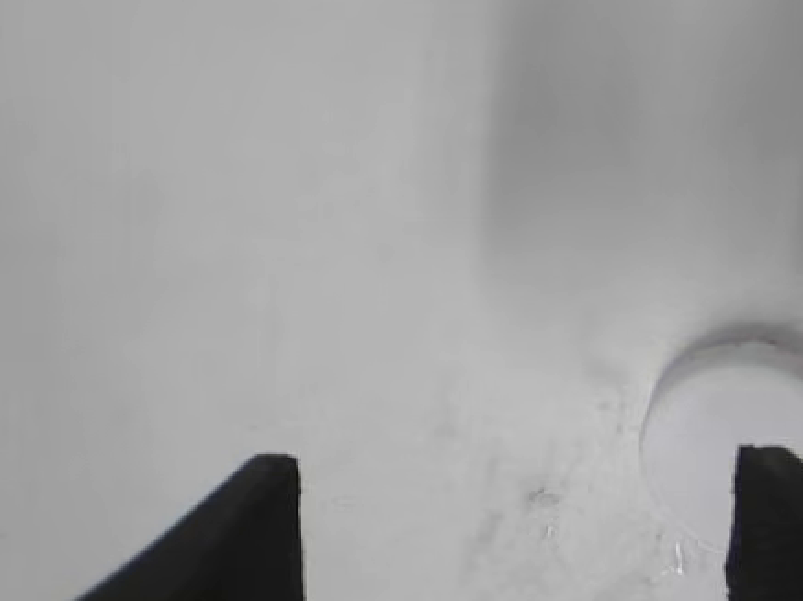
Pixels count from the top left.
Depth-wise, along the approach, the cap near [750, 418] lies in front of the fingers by 52 mm.
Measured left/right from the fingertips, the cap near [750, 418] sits 46 mm to the right.
